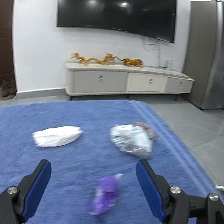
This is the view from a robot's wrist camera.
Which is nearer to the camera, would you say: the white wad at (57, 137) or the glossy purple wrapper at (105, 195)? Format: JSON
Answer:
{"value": "glossy purple wrapper"}
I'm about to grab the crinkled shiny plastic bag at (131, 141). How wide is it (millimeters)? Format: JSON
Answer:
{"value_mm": 64}
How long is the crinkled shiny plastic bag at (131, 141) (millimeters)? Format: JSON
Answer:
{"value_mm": 103}
